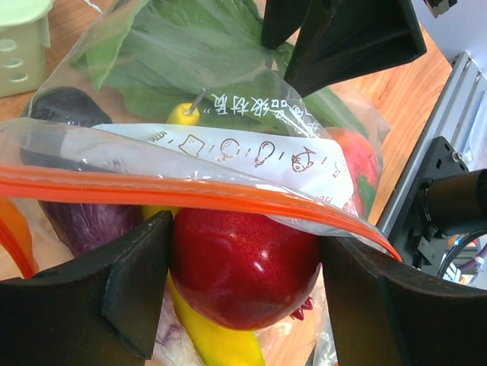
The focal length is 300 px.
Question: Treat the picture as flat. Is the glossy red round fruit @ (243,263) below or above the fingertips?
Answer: below

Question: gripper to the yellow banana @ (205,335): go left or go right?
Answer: left

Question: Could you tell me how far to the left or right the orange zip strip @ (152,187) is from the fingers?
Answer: left by 2.8 centimeters

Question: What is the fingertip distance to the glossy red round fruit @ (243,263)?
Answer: approximately 4.2 centimeters

